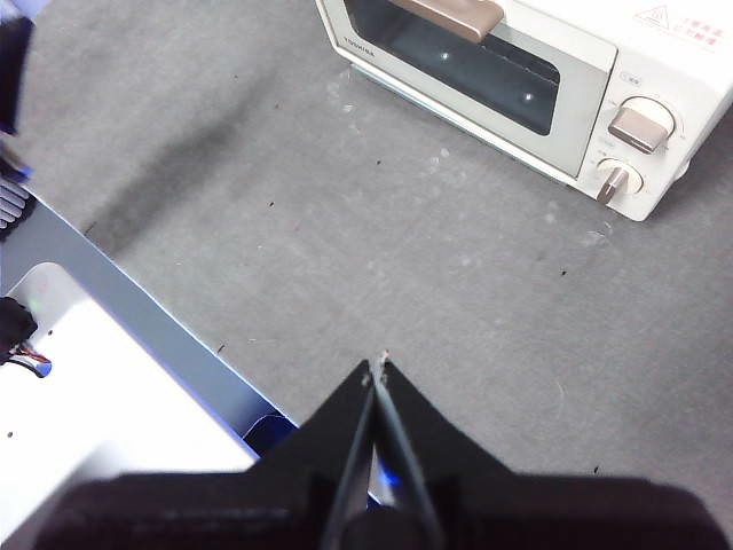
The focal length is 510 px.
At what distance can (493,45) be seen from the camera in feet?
1.274

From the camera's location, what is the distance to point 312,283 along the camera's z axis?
50.9 cm

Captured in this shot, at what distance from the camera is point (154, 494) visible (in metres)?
0.054

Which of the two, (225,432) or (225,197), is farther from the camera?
(225,197)

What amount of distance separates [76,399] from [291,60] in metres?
0.434

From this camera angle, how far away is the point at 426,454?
0.085m

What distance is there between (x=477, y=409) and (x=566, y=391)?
0.075 meters

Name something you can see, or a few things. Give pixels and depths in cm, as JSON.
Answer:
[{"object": "oven", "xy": [515, 57], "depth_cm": 38.2}]

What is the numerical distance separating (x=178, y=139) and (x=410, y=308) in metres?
0.345

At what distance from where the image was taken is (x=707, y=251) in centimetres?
45.0

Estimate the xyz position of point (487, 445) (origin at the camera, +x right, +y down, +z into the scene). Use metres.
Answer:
(0.093, 0.143, 0.429)

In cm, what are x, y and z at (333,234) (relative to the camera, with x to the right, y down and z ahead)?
(-4.2, -4.0, 52.3)

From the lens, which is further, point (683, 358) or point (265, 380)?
point (265, 380)

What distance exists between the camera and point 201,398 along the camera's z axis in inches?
19.22

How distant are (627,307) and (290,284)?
309mm

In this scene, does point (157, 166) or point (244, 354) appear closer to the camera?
point (244, 354)

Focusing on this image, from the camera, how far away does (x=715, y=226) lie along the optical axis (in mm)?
456

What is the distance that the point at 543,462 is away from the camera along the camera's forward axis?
41.7 centimetres
